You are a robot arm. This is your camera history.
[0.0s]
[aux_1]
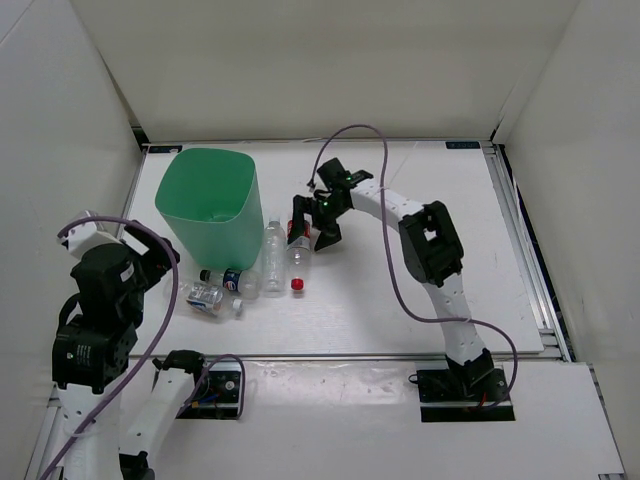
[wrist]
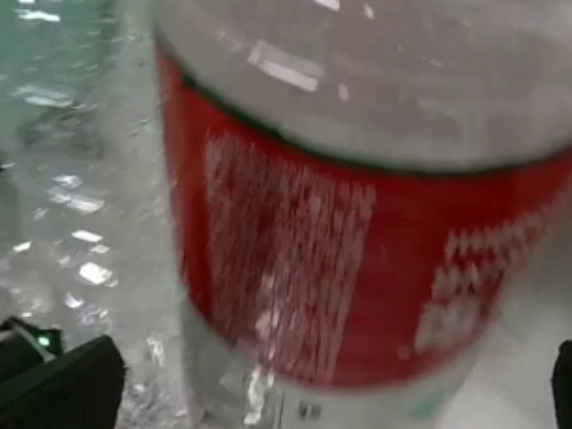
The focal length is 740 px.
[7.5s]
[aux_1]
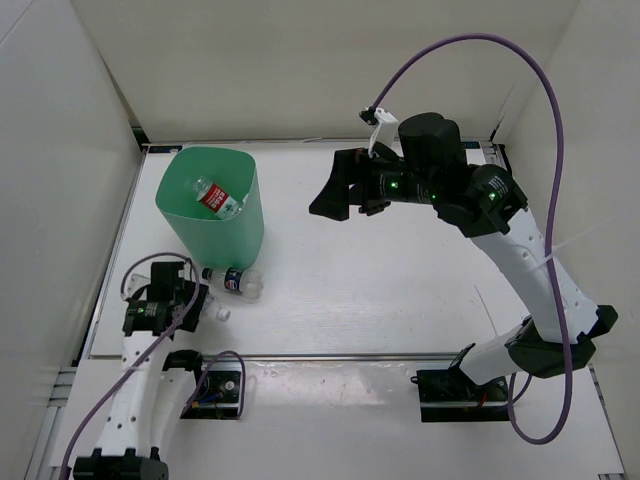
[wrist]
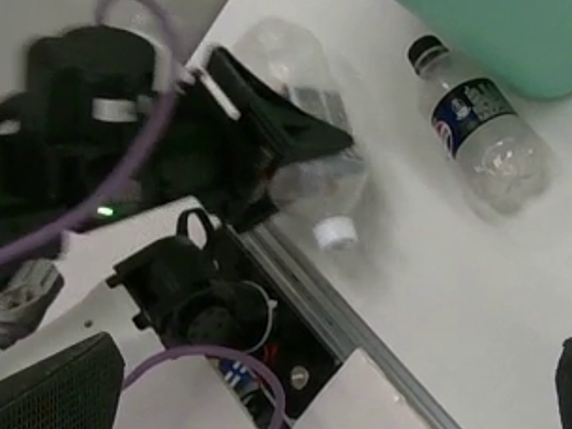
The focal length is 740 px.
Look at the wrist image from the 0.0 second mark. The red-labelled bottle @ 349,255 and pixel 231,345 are 36 mm apart.
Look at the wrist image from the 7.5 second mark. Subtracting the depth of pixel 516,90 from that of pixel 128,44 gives -127 mm.
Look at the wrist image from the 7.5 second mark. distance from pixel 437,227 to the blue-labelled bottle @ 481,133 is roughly 97 mm
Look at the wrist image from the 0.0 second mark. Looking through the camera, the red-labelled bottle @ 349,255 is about 97 mm away.
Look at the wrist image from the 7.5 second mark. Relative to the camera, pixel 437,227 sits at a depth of 591 mm.
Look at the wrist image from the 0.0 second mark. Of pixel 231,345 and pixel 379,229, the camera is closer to pixel 379,229.
